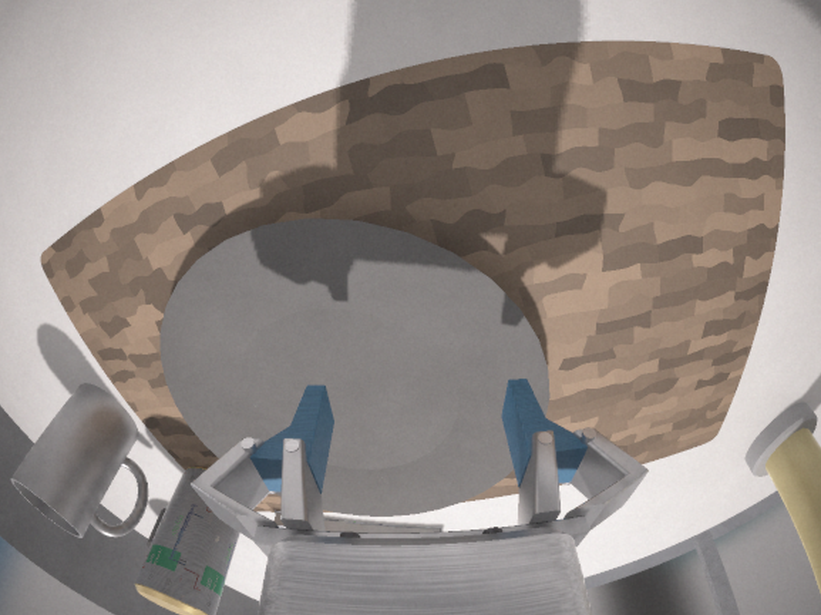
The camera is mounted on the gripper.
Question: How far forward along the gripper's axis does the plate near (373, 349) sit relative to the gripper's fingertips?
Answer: Roughly 0.049 meters

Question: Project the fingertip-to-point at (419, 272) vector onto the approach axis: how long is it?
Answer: Roughly 0.039 meters

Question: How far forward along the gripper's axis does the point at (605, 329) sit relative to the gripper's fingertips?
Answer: Roughly 0.048 meters

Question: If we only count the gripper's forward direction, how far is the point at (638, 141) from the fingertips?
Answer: Roughly 0.050 meters

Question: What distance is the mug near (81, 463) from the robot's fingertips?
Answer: Roughly 0.253 meters

